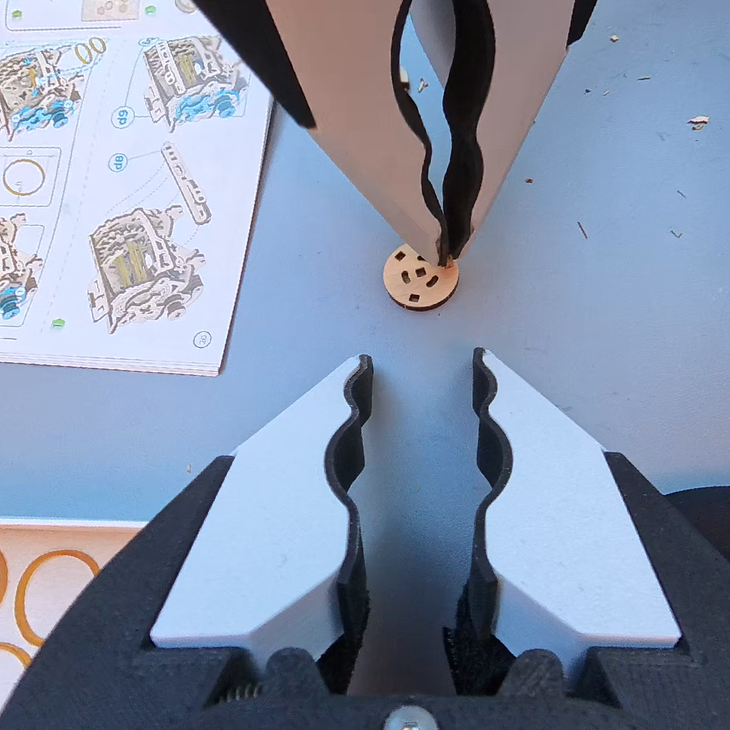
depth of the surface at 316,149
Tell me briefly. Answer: About 19.8 centimeters.
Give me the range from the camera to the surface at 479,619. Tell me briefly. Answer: Estimated at 7.2 centimeters.
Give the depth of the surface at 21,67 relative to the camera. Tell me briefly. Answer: Around 23.9 centimeters.
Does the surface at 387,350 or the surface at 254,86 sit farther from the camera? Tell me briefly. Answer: The surface at 254,86 is the more distant one.
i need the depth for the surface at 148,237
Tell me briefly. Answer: 19.9 centimeters from the camera.
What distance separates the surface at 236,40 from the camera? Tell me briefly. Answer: About 9.4 centimeters from the camera.
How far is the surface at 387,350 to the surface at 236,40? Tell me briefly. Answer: The distance is about 9.1 centimeters.
